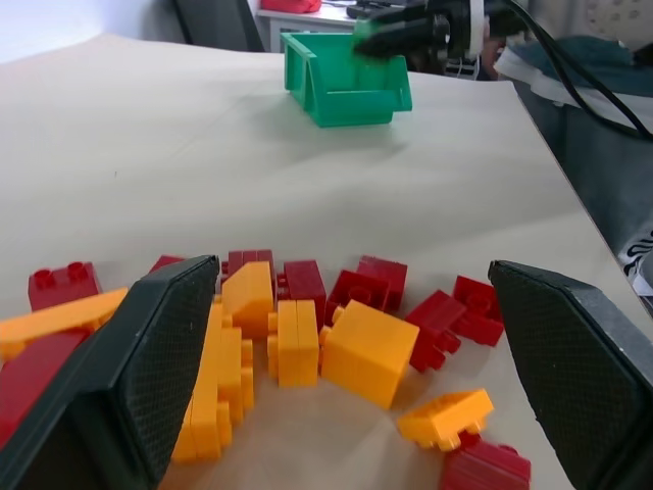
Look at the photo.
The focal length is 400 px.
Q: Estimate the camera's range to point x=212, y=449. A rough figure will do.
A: Approx. 0.15 metres.
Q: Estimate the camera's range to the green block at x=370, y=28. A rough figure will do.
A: Approx. 0.40 metres.
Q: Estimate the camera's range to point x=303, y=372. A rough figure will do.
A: Approx. 0.19 metres.
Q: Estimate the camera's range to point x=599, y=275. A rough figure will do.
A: Approx. 0.28 metres.
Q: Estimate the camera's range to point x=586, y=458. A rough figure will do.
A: Approx. 0.07 metres.
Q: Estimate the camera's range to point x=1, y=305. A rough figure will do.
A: Approx. 0.22 metres.
